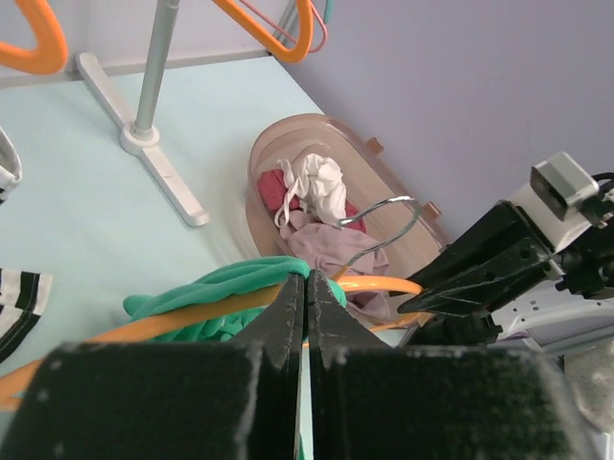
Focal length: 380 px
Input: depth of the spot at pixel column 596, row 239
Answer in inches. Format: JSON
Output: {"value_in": 13.1}
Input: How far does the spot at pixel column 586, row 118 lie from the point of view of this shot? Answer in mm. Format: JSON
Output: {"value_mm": 664}
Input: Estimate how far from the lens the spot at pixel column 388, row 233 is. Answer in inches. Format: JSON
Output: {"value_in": 30.7}
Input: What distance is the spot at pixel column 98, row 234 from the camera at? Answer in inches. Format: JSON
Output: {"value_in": 20.2}
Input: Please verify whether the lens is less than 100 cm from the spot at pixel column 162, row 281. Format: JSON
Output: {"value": true}
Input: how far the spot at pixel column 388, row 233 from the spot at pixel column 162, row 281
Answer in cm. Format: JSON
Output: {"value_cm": 45.4}
